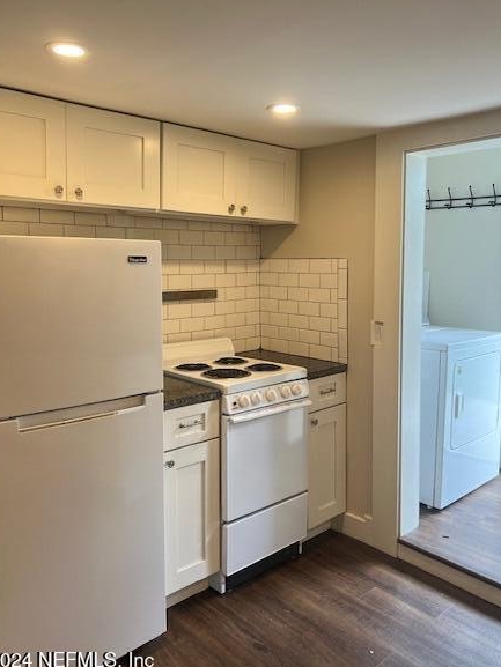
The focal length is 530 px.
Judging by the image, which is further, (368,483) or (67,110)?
(368,483)

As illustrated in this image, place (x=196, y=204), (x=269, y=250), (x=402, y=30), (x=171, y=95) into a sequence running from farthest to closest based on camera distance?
1. (x=269, y=250)
2. (x=196, y=204)
3. (x=171, y=95)
4. (x=402, y=30)

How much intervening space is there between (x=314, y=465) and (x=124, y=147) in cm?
182

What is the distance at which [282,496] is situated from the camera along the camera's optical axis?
103 inches

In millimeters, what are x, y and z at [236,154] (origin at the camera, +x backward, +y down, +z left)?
(-2723, -930, 72)

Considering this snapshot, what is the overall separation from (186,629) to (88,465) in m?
0.91

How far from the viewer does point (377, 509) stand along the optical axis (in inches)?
111

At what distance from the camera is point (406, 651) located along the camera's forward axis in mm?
2087

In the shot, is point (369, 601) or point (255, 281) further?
point (255, 281)

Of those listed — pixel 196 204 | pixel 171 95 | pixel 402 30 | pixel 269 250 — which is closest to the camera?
pixel 402 30

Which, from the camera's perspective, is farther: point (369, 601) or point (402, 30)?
point (369, 601)

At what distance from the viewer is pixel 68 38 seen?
60.9 inches

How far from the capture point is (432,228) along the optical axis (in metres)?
3.92

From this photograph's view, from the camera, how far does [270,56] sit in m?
1.68

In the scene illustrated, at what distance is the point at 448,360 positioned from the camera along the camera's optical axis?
2986mm

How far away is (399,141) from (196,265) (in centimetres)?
124

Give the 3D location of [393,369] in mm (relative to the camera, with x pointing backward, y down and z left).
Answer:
(-2668, 179, -720)

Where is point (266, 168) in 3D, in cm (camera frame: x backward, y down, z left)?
(-287, -90, -9)

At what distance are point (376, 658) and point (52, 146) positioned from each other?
235cm

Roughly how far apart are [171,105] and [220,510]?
177cm

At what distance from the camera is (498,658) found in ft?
6.75

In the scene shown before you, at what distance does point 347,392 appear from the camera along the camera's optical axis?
9.55ft

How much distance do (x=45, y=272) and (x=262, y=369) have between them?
127cm
